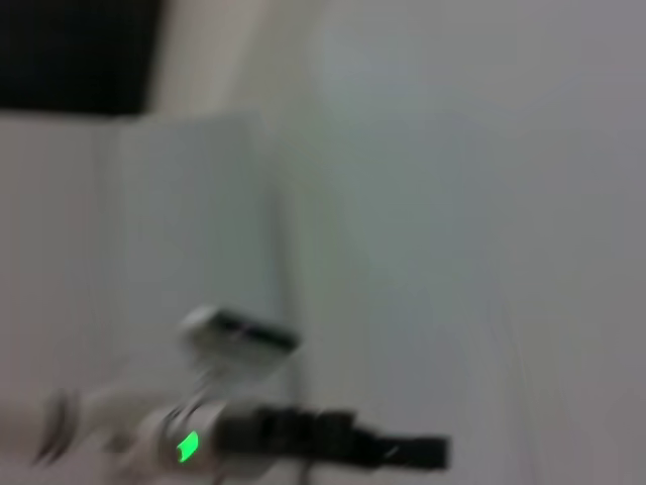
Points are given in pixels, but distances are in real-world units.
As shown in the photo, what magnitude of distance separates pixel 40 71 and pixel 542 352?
206.1 cm

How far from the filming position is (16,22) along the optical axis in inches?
80.99

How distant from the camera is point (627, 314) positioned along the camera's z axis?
1.335 feet

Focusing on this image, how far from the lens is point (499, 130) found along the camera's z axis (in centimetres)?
50.9

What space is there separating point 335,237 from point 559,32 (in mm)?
362

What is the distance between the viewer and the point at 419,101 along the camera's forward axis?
604mm

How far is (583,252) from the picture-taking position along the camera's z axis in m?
0.436

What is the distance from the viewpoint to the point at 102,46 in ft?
6.847

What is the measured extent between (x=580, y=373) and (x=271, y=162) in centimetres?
58.6

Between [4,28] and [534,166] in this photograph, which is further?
[4,28]

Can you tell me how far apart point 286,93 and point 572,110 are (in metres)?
0.503

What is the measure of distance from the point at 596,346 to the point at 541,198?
0.116m

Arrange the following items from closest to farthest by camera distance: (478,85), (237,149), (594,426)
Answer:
(594,426)
(478,85)
(237,149)

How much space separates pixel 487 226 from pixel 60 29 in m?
2.003

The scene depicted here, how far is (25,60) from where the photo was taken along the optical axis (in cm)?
205.4

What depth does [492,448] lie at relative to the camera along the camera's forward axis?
507 mm

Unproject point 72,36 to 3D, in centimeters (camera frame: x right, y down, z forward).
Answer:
(-86.8, -70.0, 208.2)

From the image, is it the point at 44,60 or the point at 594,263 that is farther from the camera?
the point at 44,60

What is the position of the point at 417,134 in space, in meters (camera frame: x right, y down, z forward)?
(0.087, -0.108, 0.605)

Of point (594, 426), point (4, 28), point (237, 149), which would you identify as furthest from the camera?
point (4, 28)

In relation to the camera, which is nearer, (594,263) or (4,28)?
(594,263)

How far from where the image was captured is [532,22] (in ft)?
1.578

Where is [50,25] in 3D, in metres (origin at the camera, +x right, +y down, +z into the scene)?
(-0.937, -0.735, 2.074)
